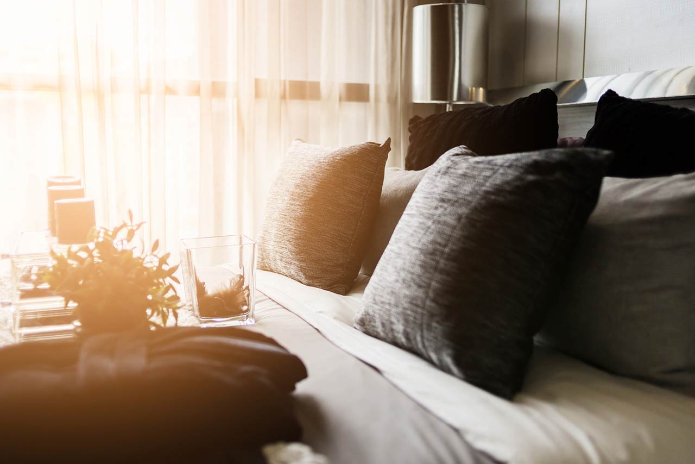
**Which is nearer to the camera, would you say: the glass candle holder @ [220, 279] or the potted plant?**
The potted plant.

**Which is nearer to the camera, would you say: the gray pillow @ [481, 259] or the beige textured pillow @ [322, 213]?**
The gray pillow.

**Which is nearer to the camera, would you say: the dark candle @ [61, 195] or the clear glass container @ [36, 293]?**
The clear glass container.

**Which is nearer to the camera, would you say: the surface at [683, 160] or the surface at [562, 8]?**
The surface at [683, 160].

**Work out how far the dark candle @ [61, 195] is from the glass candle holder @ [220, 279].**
1.7 ft.

